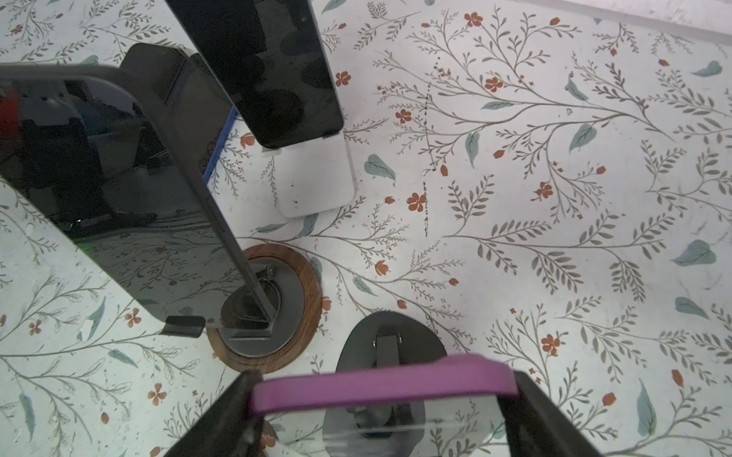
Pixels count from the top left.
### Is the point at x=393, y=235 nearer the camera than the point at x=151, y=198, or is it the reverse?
point at x=151, y=198

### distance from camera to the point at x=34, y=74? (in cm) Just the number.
9.1

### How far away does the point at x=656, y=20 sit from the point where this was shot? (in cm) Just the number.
29.0

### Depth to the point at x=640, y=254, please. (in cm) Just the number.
23.5

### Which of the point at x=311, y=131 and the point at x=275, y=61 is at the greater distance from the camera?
point at x=311, y=131

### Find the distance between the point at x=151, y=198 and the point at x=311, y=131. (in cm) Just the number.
14.8

